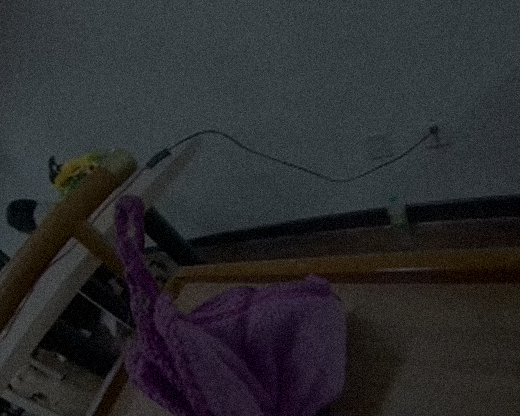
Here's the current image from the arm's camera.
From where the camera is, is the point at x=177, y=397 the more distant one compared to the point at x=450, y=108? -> No
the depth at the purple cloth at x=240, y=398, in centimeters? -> Around 6.4 cm
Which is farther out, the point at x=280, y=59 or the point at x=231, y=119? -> The point at x=231, y=119
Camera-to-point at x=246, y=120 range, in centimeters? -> Around 106.0 cm
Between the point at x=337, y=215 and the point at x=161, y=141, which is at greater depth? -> The point at x=161, y=141
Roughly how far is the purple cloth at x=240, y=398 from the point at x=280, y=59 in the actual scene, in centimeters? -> Around 94.6 cm
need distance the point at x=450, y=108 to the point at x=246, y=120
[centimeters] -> Around 70.9 cm
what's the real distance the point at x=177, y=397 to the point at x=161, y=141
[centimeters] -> Around 145.3 cm
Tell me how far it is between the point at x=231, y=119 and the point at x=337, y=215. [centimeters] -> Around 59.2 cm
